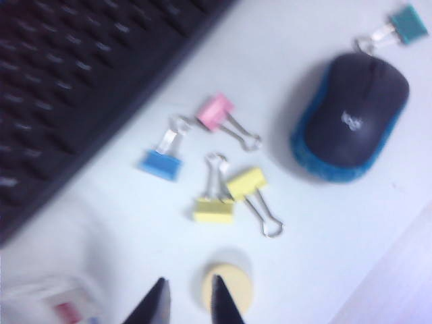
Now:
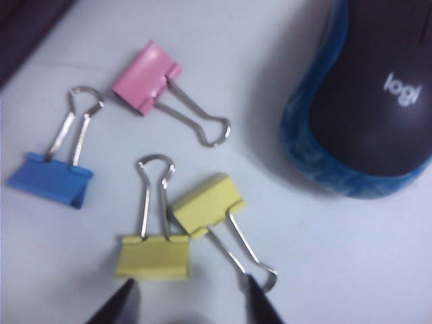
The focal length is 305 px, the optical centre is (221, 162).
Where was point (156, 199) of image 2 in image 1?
[216, 179]
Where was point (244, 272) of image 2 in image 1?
[264, 223]
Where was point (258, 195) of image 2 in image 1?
[276, 180]
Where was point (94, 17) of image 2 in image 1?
[187, 77]
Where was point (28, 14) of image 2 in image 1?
[157, 76]
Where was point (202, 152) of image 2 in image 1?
[244, 154]
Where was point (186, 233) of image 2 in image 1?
[232, 199]
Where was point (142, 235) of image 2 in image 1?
[207, 198]
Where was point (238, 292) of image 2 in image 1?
[261, 235]
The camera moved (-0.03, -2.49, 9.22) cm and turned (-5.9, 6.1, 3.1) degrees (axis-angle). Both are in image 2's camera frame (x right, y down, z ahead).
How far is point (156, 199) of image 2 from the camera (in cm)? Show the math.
In image 1: (216, 179)
Lens distortion: small
Without the rotation = (216, 179) rotated by (5.9, -6.1, -3.1) degrees = (183, 149)
Shift in y = 149 - 199 = -50 px
Pixels from centre = 149 - 162 = -13 px
Depth = (focal length * move down - pixels from centre * move ahead) / shift = (305 * (-2.49) - (-13) * 9.22) / (-50) = (-759.45 - (-119.86)) / (-50) = -639.59 / (-50) = 12.8 cm
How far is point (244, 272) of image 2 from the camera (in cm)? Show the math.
In image 1: (264, 223)
Lens distortion: small
Without the rotation = (264, 223) rotated by (5.9, -6.1, -3.1) degrees = (233, 189)
Shift in y = 189 - 272 = -83 px
Pixels from centre = 189 - 162 = 27 px
Depth = (focal length * move down - pixels from centre * move ahead) / shift = (305 * (-2.49) - 27 * 9.22) / (-83) = (-759.45 - 248.94) / (-83) = -1008.39 / (-83) = 12.1 cm
